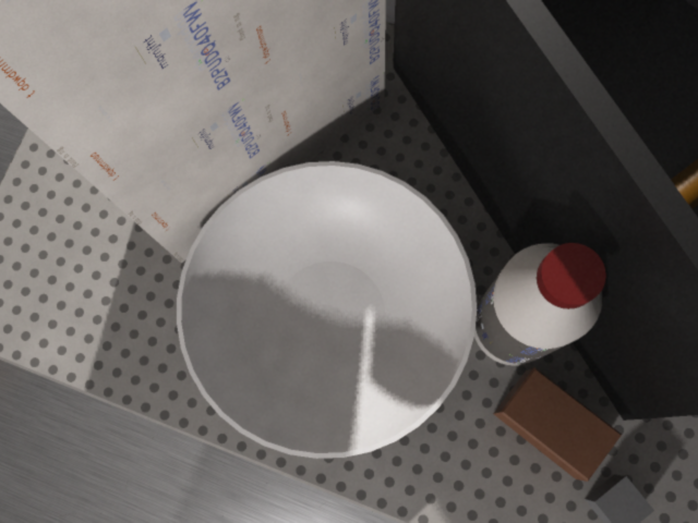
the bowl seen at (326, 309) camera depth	54 centimetres
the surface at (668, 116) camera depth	56 centimetres
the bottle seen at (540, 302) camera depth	39 centimetres
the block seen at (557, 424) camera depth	49 centimetres
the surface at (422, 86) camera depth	54 centimetres
